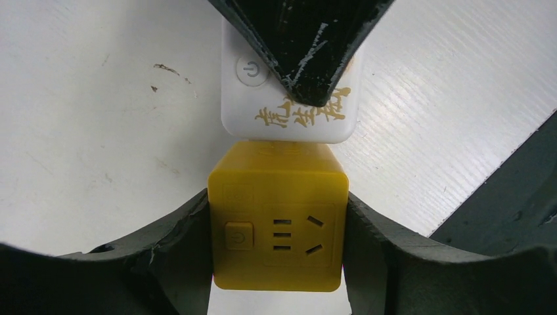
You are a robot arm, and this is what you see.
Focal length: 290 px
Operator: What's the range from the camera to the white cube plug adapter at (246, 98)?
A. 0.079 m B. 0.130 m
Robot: B. 0.130 m
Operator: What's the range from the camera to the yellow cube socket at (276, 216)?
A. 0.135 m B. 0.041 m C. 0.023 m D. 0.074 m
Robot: A. 0.135 m
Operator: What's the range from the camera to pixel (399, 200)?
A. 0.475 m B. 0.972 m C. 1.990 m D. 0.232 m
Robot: D. 0.232 m
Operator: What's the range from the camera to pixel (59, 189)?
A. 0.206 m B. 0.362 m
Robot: A. 0.206 m
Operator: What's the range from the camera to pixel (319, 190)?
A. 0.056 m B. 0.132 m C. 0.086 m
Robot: B. 0.132 m
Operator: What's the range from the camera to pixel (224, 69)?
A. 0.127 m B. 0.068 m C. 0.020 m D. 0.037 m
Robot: A. 0.127 m
